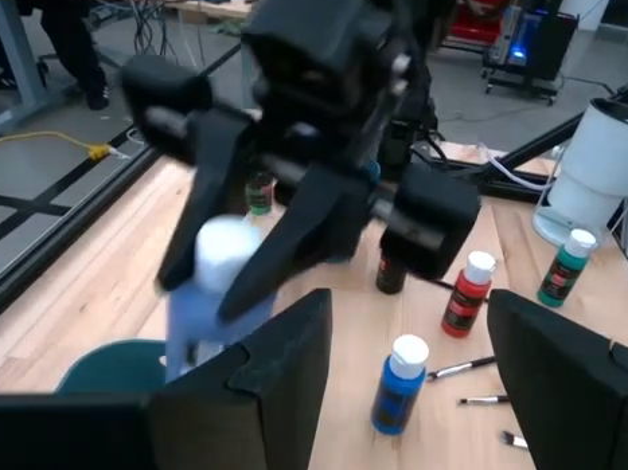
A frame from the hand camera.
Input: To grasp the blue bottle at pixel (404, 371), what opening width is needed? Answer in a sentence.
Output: The true width of the blue bottle at pixel (404, 371) is 31 millimeters.
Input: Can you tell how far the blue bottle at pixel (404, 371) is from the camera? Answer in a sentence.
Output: Judging by eye, the blue bottle at pixel (404, 371) is 324 millimeters from the camera.
